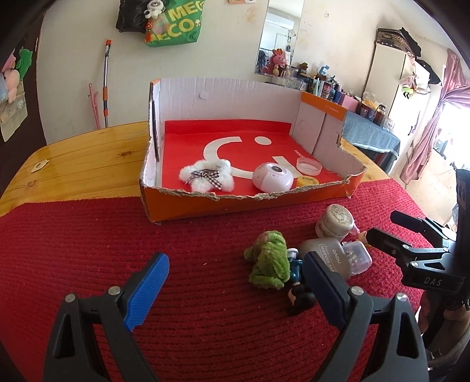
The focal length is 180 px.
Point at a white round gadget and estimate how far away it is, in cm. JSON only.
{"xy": [273, 178], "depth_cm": 18.8}
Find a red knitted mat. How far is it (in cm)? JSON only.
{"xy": [117, 253], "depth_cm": 12.9}
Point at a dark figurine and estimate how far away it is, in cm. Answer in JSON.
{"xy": [301, 297], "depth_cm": 10.8}
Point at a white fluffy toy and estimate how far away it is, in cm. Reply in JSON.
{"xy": [207, 176], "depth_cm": 18.4}
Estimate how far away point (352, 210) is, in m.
0.214
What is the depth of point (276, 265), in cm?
11.5
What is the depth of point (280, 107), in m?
0.317
